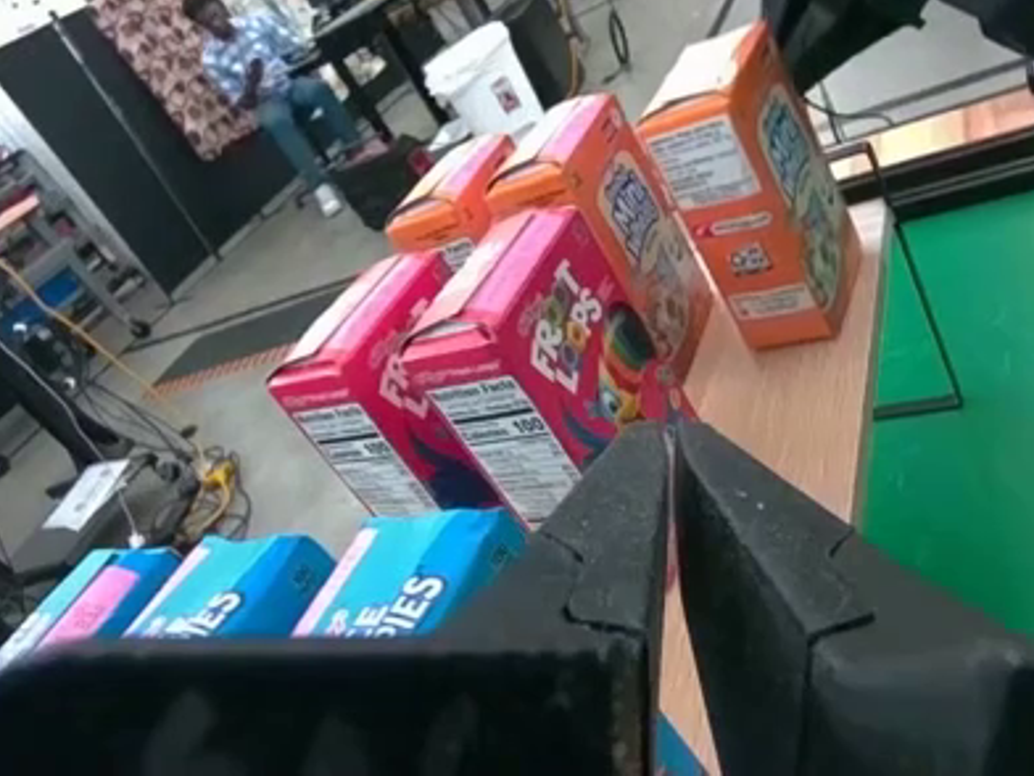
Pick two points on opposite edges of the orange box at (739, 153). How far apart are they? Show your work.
Actual span ≈ 13.4 cm
Opposite edges: (687, 48), (829, 334)
Span in pixels = √((829 − 687)² + (334 − 48)²) = 319 px
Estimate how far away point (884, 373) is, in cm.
55.8
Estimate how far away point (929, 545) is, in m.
0.442
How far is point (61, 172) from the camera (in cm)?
469.7
